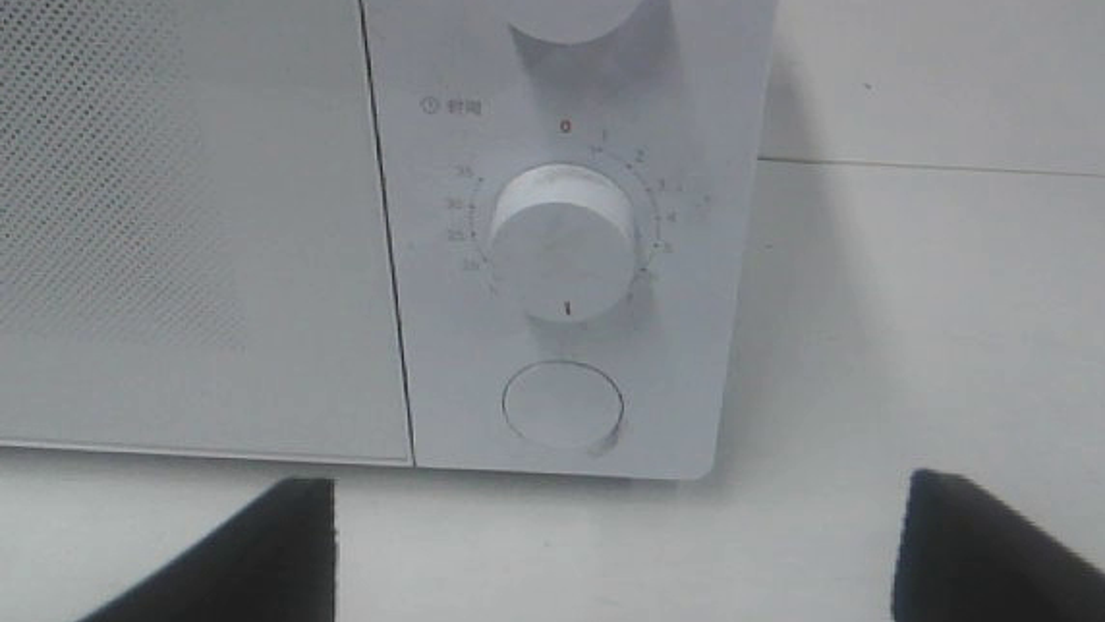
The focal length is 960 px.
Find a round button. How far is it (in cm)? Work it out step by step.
Position in the image: (563, 406)
Opposite edges: (503, 398), (622, 411)
Size in the image = √((622 − 503)² + (411 − 398)²) = 120 px
True size ≈ 3.5 cm
Distance = focal length × true size ÷ size in the image = 960 × 3.5 ÷ 120 = 28.0 cm
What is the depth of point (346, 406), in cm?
28.1
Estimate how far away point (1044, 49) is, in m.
0.648
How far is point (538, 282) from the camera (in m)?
0.235
